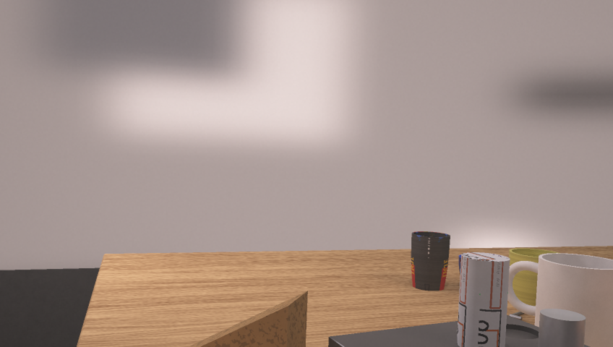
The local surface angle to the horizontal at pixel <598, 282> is 90°.
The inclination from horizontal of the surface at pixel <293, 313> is 90°.
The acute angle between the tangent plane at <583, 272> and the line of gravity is 0°.
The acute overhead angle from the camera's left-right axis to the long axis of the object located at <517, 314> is 42°.
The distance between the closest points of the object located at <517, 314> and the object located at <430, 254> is 11.3 cm.
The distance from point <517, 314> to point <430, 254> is 13.2 cm.
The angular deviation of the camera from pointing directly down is 87°.
